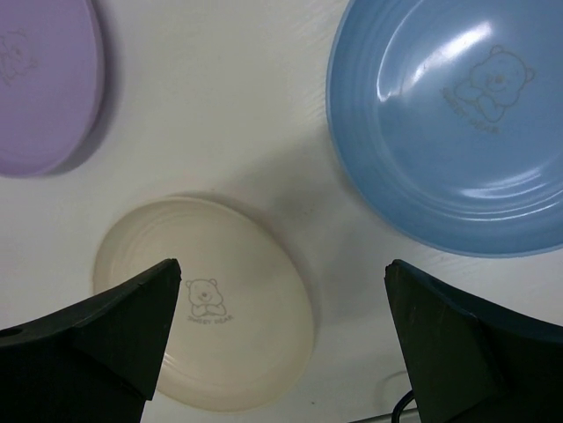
To bring the tool in line with the lilac plate seen at (51, 55), nudge it left.
I need to move sideways to line up with the blue plate seen at (444, 88), and the move is 0.100 m right.
The approach-axis offset between the TCP and the blue plate seen at (444, 88) is 0.115 m.
